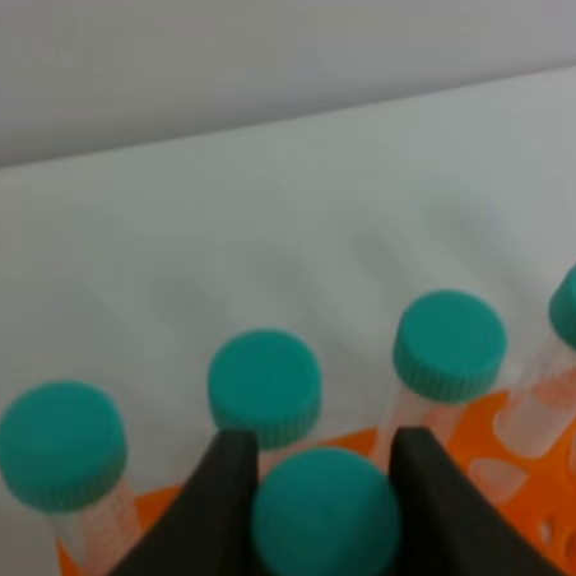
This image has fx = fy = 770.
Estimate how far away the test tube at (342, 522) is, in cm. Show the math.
Actual span ≈ 2.0 cm
Opposite edges: (251, 522), (400, 522)
Span in pixels = 400 - 251 = 149 px
Distance = focal length * actual span / span in pixels = 770 * 2.0 / 149 = 10.3 cm
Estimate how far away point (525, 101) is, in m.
0.388
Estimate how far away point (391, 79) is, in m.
0.382
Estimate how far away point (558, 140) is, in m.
0.370
